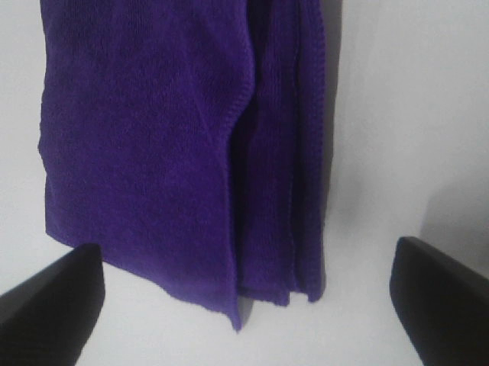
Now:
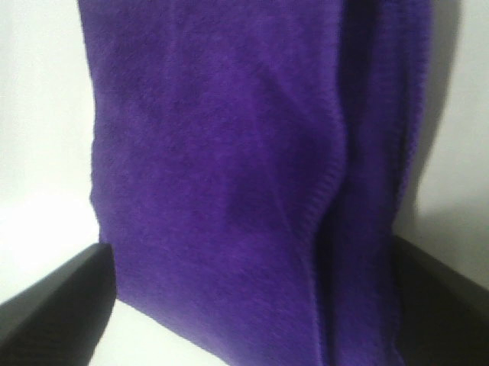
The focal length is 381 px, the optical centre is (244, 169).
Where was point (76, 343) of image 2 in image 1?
on the gripper
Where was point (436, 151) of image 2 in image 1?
[337, 99]
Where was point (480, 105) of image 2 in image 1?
[362, 67]
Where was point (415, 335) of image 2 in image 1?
on the gripper
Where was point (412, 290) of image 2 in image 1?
on the gripper
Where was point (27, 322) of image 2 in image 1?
on the gripper
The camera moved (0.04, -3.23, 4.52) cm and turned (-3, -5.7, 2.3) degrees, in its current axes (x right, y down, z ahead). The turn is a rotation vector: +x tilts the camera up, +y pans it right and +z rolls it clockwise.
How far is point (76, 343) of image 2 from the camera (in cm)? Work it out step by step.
Match in image 1: it moves with the camera, so can't triangulate
Estimated depth ≈ 9.5 cm
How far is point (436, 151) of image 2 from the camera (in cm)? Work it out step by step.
Match in image 1: (337, 99)
Lens distortion: small
With the camera's turn undone = (337, 99) rotated by (3, 5.7, -2.3) degrees = (376, 71)
Shift in y = 71 − 151 = -80 px
Pixels from centre = 71 − 169 = -98 px
Depth = (focal length × move down − pixels from centre × move ahead) / shift = (381 × (-3.23) − (-98) × 4.52) / (-80) = (-1230.63 − (-442.96)) / (-80) = -787.67 / (-80) = 9.8 cm
